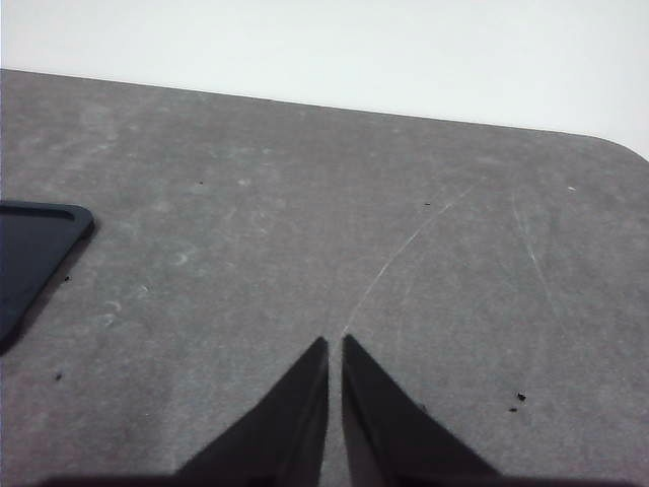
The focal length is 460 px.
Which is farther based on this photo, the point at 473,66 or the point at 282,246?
the point at 473,66

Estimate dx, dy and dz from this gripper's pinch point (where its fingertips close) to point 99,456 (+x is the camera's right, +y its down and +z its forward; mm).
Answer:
(-108, 69, 88)

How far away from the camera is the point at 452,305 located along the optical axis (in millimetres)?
338

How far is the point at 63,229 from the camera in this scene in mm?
344

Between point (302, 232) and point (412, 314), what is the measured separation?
0.123 meters

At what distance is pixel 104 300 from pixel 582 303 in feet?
1.142

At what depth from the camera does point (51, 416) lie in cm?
22.4

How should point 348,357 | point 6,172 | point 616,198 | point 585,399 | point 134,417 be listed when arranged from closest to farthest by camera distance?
1. point 348,357
2. point 134,417
3. point 585,399
4. point 6,172
5. point 616,198

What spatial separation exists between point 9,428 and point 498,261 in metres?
0.354

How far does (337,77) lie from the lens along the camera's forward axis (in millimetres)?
672

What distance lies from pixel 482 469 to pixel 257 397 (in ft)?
0.655

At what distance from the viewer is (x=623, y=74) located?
0.675 meters

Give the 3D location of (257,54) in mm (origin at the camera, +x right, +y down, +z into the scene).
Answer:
(-107, -267, 651)

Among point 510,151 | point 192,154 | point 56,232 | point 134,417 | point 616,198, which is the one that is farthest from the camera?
point 510,151

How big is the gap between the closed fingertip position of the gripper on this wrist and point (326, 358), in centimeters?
1.1

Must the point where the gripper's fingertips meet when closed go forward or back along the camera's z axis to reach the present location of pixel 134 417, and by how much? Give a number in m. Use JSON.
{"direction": "forward", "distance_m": 0.107}

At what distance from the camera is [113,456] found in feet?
0.695

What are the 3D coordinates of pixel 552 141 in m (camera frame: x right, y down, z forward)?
(0.335, -0.153, 0.701)

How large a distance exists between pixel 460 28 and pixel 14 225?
23.02 inches

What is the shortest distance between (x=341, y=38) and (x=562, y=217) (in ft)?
1.254

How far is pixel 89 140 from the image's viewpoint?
1.605ft

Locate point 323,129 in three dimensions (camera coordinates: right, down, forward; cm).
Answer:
(-1.2, -15.3, 61.8)

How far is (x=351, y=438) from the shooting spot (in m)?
0.105

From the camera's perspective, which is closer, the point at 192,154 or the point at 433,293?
the point at 433,293

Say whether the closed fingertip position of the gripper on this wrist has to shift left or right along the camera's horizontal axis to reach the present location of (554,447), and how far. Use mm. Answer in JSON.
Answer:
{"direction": "right", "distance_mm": 118}

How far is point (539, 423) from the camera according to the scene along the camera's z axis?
26.0cm
